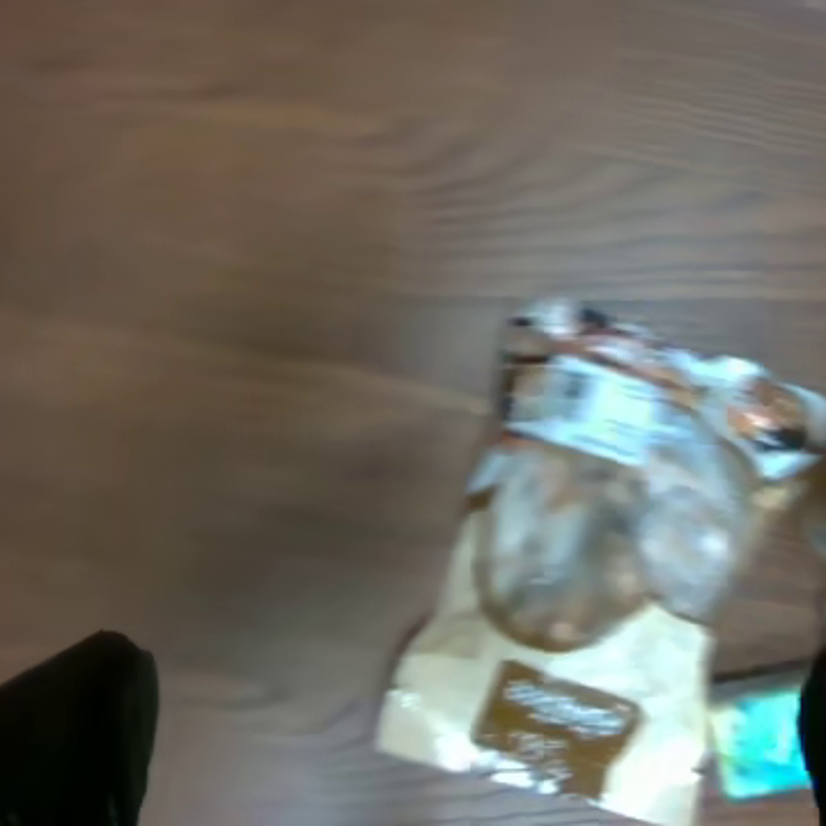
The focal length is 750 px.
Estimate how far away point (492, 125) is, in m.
0.358
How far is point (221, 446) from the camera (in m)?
0.363
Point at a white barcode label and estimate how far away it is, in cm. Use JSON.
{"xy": [590, 414], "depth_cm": 34.1}
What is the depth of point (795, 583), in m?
0.382
